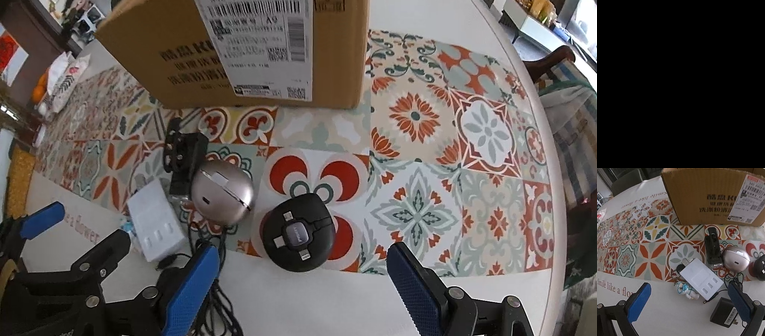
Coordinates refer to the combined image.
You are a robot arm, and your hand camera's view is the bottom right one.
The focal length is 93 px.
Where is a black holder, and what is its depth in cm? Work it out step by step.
Position in the image: (712, 247)
Endpoints: (708, 227), (716, 268)
Span in pixels = √((716 - 708)² + (268 - 227)²) = 42 px
Physical span ≈ 7.8 cm
Depth = focal length · physical span / span in pixels = 93 · 7.8 / 42 = 17.3 cm
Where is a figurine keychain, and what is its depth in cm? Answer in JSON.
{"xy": [686, 289], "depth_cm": 16.2}
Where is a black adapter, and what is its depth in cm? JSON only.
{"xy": [723, 314], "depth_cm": 13.3}
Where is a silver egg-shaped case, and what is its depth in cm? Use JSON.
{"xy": [736, 259], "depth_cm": 16.0}
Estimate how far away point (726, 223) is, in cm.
21.0
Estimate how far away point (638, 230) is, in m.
0.255
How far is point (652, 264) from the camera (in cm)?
21.3
